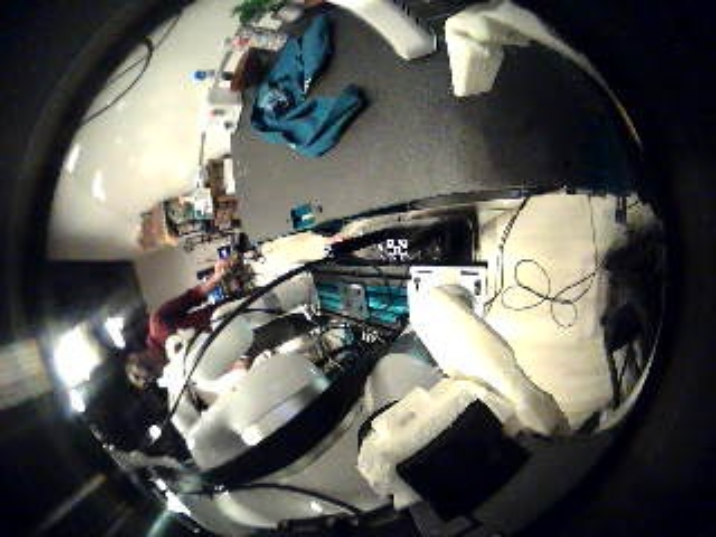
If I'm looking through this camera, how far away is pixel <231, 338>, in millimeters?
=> 317
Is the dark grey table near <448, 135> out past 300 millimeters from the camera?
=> no
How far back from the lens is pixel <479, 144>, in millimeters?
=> 127
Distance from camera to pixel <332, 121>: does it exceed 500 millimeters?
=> no
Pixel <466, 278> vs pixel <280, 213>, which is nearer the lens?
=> pixel <466, 278>
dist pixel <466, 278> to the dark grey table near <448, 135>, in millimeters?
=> 212
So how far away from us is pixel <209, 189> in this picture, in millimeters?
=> 1058
